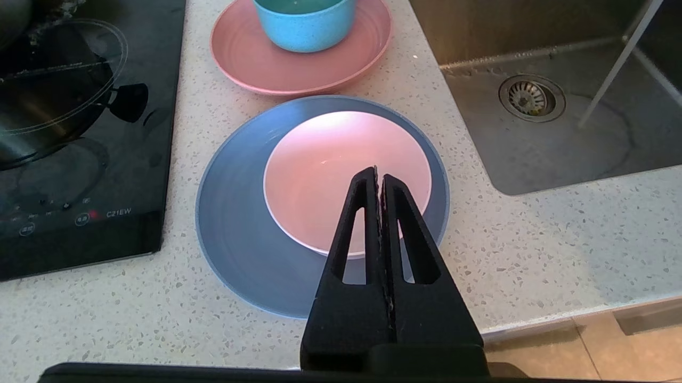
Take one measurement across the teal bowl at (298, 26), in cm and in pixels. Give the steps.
True size ≈ 9.4 cm
Edge pixels: (261, 26), (351, 26)
Apparent size = 351 − 261 = 90 px
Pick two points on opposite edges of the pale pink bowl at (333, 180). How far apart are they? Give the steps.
True size ≈ 11.9 cm
Edge pixels: (268, 208), (418, 144)
Apparent size = √((418 − 268)² + (208 − 144)²) = 163 px
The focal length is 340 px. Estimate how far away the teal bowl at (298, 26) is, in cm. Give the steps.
Distance from the camera = focal length × true size / apparent size = 340 × 9.4 / 90 = 35.5 cm
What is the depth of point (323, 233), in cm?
26.7
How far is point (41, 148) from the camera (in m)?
0.332
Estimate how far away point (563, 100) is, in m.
0.610
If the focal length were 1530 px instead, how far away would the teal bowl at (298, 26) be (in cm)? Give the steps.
Distance from the camera = focal length × true size / apparent size = 1530 × 9.4 / 90 = 159.8 cm
